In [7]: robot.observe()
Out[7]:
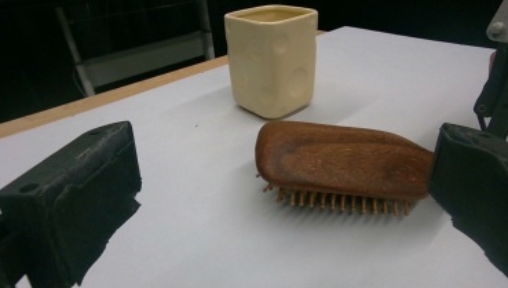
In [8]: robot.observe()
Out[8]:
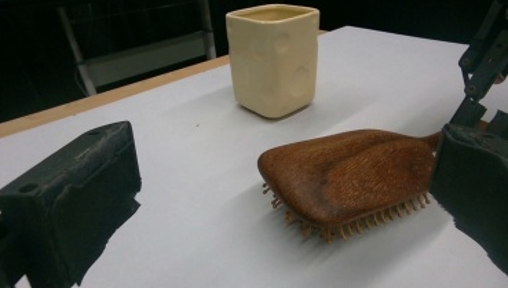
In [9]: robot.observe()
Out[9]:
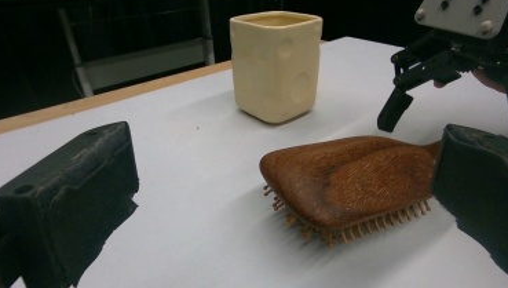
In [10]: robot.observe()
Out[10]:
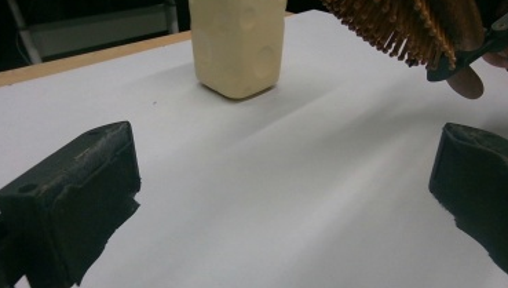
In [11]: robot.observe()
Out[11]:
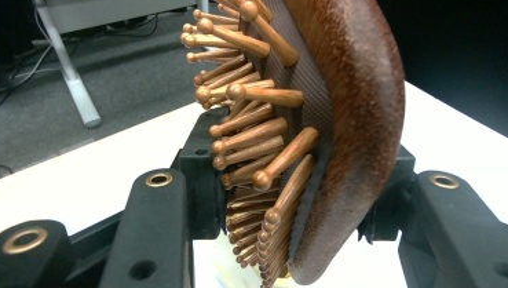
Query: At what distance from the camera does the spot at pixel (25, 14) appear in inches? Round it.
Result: 54
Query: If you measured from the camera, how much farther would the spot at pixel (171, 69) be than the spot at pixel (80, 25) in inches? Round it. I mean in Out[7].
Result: 14
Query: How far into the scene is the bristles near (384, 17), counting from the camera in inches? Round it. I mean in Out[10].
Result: 6
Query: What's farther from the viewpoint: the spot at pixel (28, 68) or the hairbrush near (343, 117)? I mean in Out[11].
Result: spot at pixel (28, 68)
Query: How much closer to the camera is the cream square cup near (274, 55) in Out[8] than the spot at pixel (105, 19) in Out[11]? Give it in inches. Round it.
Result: 43
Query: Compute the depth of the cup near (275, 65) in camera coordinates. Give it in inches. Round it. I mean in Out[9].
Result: 12
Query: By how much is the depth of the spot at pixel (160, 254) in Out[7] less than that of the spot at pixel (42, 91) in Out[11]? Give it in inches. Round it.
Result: 48
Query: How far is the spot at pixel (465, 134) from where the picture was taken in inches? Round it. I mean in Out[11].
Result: 17
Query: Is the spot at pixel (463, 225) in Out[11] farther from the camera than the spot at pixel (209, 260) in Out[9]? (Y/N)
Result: N
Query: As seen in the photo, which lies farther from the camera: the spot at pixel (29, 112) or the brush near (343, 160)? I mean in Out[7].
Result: spot at pixel (29, 112)
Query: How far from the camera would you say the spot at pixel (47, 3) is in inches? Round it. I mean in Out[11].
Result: 48
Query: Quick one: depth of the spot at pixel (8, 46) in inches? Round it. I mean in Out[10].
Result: 52
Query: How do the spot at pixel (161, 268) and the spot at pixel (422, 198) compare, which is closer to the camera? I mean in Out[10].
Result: spot at pixel (161, 268)
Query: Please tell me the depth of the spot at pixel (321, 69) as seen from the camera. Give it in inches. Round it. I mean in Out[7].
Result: 19
